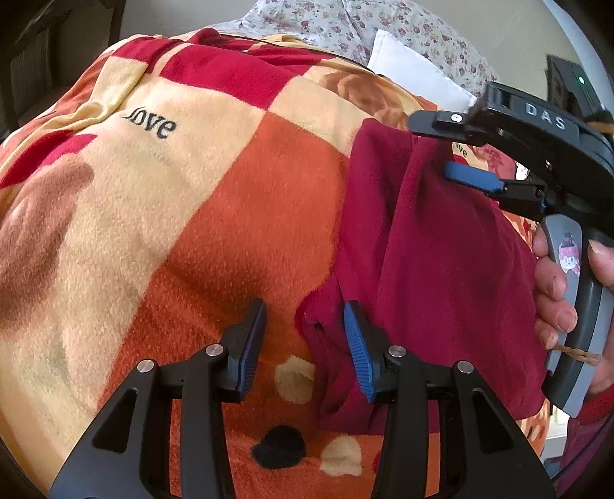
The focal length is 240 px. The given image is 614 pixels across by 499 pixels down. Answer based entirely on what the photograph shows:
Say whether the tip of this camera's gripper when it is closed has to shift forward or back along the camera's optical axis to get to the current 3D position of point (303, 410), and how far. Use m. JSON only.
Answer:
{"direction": "back", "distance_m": 0.025}

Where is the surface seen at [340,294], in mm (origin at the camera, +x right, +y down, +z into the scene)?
(21, 25, 132)

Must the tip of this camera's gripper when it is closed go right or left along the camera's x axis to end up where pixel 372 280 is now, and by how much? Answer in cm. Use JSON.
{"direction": "right", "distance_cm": 3.8}

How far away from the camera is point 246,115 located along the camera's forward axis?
0.15 m

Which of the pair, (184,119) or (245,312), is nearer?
(245,312)

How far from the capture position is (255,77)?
6.08 inches

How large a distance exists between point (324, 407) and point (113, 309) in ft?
0.38

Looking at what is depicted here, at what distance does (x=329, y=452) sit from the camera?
9.6 cm

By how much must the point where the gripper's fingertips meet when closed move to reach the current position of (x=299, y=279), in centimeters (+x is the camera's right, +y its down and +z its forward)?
(-0.2, -1.8, 0.5)

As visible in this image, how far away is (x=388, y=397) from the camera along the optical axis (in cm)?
6.5

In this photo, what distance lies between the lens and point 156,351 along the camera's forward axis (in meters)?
0.09

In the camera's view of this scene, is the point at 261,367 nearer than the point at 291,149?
Yes

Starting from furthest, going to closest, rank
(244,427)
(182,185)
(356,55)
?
(356,55) > (182,185) > (244,427)

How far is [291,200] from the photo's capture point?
0.15 m

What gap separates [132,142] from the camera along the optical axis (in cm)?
11.1

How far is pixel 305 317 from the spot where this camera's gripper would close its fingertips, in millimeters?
5

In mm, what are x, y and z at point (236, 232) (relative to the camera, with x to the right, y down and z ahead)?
(-37, -10, 126)

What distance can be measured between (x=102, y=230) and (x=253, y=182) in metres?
0.10

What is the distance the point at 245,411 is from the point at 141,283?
0.261ft

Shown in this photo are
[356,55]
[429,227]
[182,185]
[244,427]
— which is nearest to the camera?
[244,427]

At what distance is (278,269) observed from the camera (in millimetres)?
131

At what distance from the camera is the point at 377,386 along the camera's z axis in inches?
2.58

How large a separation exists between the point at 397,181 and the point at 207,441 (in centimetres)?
16.9

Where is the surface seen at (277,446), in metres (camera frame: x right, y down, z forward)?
(-0.013, 0.100, 0.090)

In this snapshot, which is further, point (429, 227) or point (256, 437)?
point (429, 227)

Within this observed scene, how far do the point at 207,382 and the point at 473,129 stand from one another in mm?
160

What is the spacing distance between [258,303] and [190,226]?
5.4 cm
